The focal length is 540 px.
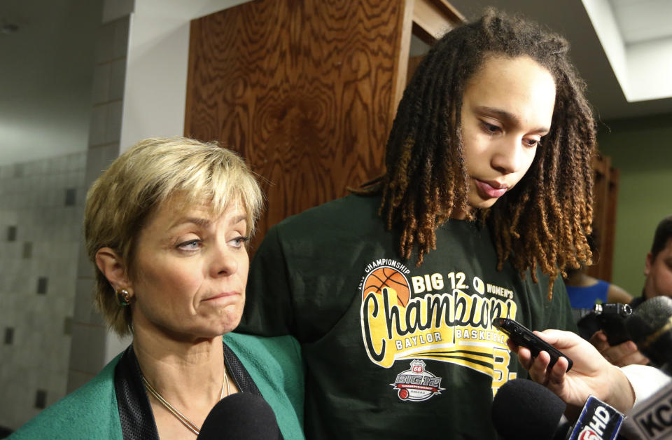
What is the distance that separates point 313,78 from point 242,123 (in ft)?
0.97

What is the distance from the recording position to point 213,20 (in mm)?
1832

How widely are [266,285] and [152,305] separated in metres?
0.27

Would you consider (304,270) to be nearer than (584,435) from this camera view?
No

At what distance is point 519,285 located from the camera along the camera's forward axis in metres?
1.17

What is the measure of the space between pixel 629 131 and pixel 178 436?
4886 millimetres

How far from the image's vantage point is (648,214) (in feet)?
15.1

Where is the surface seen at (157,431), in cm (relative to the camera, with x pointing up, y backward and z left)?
(-30, -76, 25)

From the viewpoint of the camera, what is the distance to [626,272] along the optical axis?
4633 millimetres

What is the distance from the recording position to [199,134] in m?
1.87

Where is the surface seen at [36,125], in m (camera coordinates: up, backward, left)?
(0.86, -4.88, 2.70)

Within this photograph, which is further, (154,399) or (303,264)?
(303,264)

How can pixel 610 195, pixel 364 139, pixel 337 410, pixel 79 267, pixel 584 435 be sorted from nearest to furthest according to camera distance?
1. pixel 584 435
2. pixel 337 410
3. pixel 364 139
4. pixel 79 267
5. pixel 610 195

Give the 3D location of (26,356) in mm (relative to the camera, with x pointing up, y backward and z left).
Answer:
(-1339, -5293, 3024)

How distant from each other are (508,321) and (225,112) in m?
1.23

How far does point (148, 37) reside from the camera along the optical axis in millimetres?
2021

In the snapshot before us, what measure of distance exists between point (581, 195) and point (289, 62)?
34.7 inches

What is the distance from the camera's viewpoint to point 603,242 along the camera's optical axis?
4.34 metres

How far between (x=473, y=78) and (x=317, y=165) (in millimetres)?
571

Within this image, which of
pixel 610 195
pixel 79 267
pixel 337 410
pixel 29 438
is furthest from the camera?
pixel 610 195

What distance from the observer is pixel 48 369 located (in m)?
5.05

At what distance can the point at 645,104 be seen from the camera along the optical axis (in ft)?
13.7

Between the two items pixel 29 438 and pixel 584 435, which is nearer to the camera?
pixel 584 435
